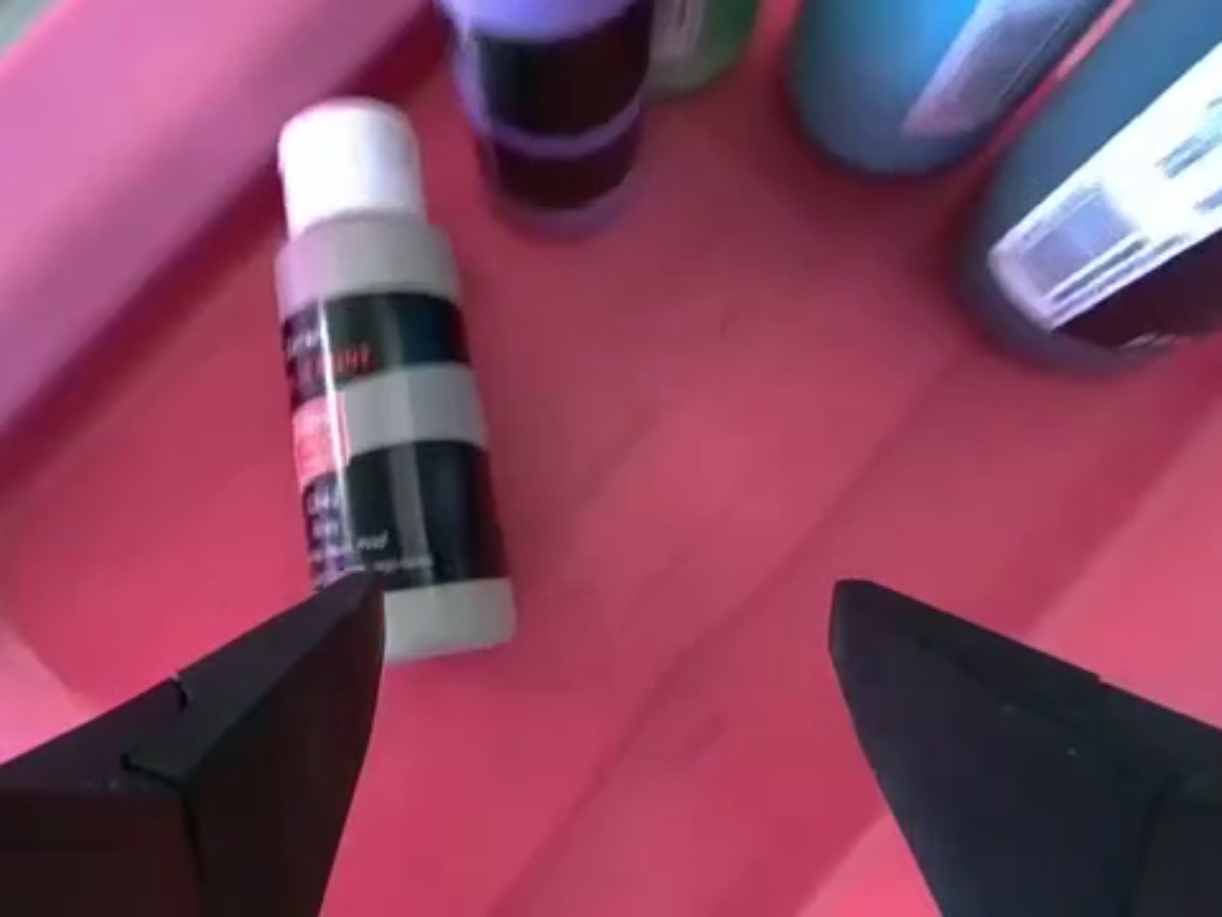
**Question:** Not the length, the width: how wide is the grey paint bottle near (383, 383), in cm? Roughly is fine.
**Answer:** roughly 3 centimetres

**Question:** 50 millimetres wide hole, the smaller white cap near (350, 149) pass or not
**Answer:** yep

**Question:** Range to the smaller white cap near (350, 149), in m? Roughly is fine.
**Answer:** roughly 0.15 metres

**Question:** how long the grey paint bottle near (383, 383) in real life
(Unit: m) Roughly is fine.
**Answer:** roughly 0.10 metres

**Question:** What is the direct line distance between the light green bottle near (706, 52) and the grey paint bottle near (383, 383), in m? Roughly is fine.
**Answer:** roughly 0.09 metres

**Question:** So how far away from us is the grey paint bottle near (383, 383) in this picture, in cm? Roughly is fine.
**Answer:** roughly 14 centimetres

